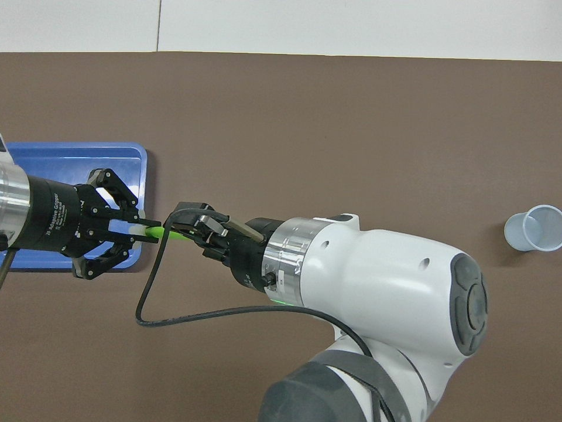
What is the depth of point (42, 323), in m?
0.834
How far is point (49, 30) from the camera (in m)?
0.936
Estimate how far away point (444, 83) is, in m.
0.928
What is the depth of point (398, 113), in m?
0.923
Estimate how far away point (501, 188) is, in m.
0.892
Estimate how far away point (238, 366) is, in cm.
82.9
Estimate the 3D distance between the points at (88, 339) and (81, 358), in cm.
4.0
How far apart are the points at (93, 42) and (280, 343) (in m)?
0.809
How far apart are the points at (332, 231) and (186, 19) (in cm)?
82.6
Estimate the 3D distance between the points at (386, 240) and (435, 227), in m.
0.604
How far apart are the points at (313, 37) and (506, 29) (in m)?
0.456
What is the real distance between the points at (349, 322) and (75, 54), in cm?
96.7
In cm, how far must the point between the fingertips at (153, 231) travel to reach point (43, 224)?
16.7
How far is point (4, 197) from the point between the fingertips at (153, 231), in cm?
20.7
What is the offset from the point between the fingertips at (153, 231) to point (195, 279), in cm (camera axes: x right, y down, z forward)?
-3.6, 11.8, 29.7
